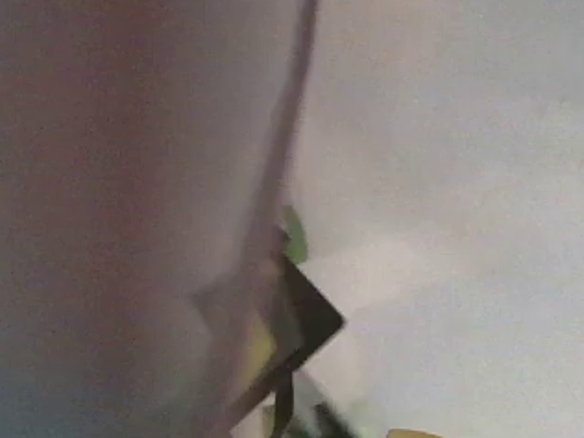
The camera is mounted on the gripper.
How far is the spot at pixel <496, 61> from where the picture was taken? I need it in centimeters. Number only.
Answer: 26.9
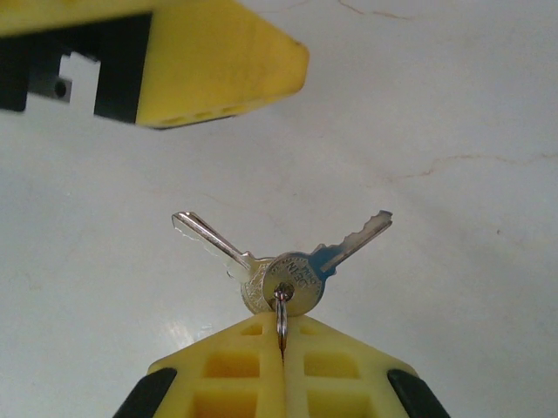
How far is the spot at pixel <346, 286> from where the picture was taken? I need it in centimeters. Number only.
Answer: 17.5
